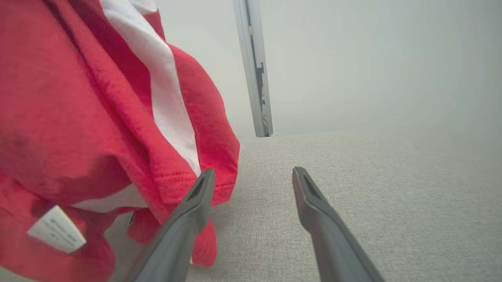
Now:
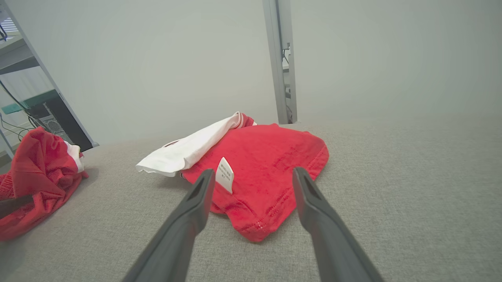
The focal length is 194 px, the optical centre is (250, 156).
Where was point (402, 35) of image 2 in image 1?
[362, 56]
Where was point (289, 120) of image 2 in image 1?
[266, 132]
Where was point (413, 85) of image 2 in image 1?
[375, 100]
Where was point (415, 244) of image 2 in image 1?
[359, 241]
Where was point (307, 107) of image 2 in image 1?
[281, 120]
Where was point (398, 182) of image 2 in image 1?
[349, 188]
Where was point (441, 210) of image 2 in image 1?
[382, 211]
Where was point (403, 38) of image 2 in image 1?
[363, 59]
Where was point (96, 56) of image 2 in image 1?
hidden
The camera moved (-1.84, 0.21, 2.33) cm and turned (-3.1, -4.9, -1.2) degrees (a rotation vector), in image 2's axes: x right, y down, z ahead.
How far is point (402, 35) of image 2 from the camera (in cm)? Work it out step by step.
In image 1: (362, 56)
Lens distortion: too large to triangulate
Depth by eye: about 50.3 cm
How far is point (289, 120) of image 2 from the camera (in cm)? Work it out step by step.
In image 1: (266, 132)
Lens distortion: small
Corrected for the turn = (266, 132) rotated by (3.1, 4.9, 1.2) degrees = (284, 121)
Disparity in x = 284 - 289 = -5 px, too small to triangulate
Depth by eye: about 71.7 cm
